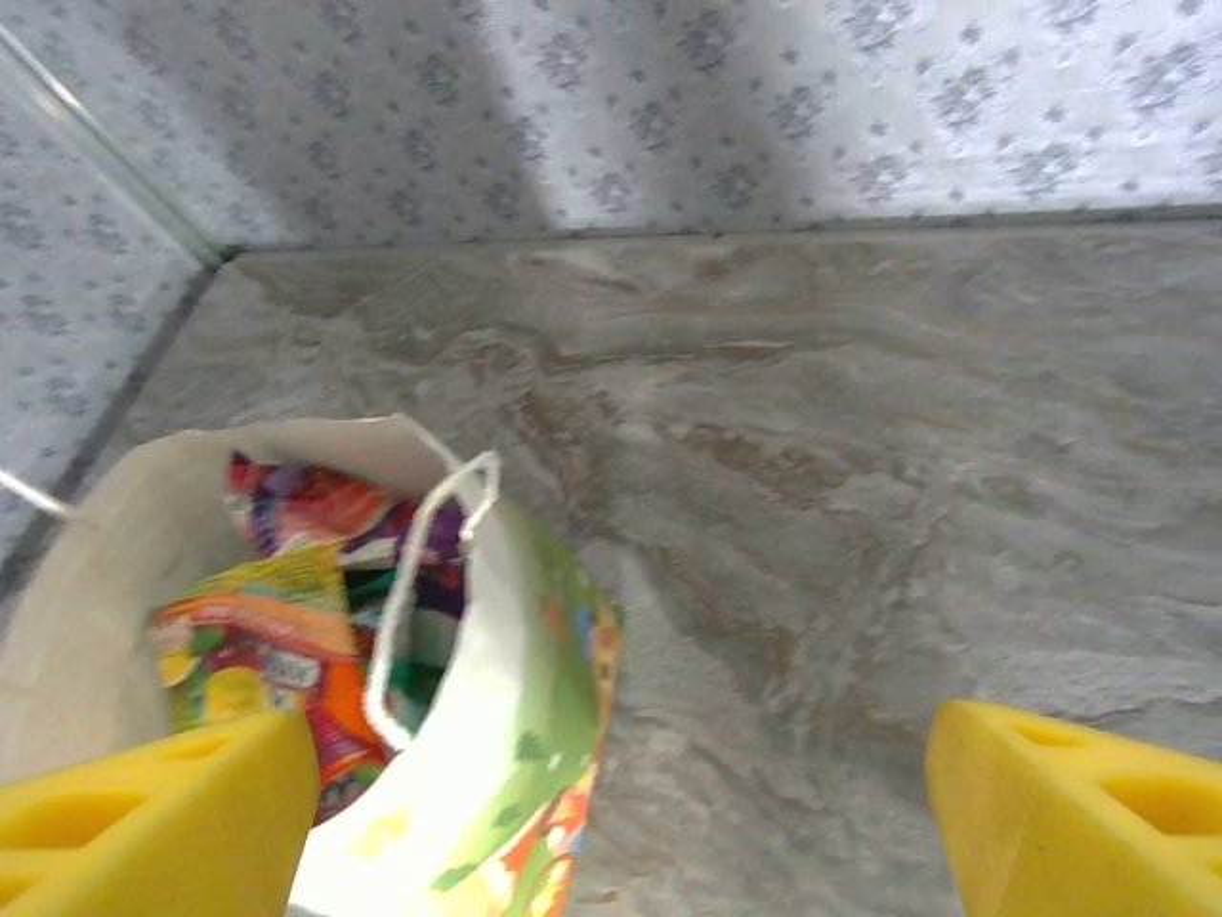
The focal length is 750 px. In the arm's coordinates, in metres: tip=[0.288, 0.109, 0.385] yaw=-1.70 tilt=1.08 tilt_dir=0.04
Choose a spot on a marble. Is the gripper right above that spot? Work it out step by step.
Marble: pixel (875, 476)
Going straight down, the gripper lands at: (839, 913)
Gap right in the picture ≈ 0.068 m
Gap up in the picture ≈ 0.249 m
Picture right, in the arm's axes = (cos(yaw), sin(yaw)) = (cos(-1.70), sin(-1.70)) = (-0.129, -0.992)
Picture up, in the arm's axes = (-sin(yaw), cos(yaw)) = (0.992, -0.129)
Move = gap right * picture right + gap up * picture up = 0.068 * (-0.129, -0.992) + 0.249 * (0.992, -0.129) = (0.238, -0.100) m
Goal = tip + move = (0.288, 0.109) + (0.238, -0.100) = (0.526, 0.009) m
Length of the move = sqrt(0.238^2 + (-0.100)^2) = 0.258 m
Lined up (within 0.02 m)? 0.258 >= 0.02, so no
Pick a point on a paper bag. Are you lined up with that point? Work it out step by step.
Paper bag: pixel (468, 830)
Going straight down, the gripper lands at: (839, 913)
Gap right in the picture ≈ -0.120 m
Gap up in the picture ≈ 0.021 m
Picture right, in the arm's axes = (cos(yaw), sin(yaw)) = (cos(-1.70), sin(-1.70)) = (-0.129, -0.992)
Picture up, in the arm's axes = (-sin(yaw), cos(yaw)) = (0.992, -0.129)
Move = gap right * picture right + gap up * picture up = -0.120 * (-0.129, -0.992) + 0.021 * (0.992, -0.129) = (0.036, 0.116) m
Goal = tip + move = (0.288, 0.109) + (0.036, 0.116) = (0.324, 0.225) m
Length of the move = sqrt(0.036^2 + 0.116^2) = 0.121 m
Lined up (within 0.02 m)? 0.121 >= 0.02, so no
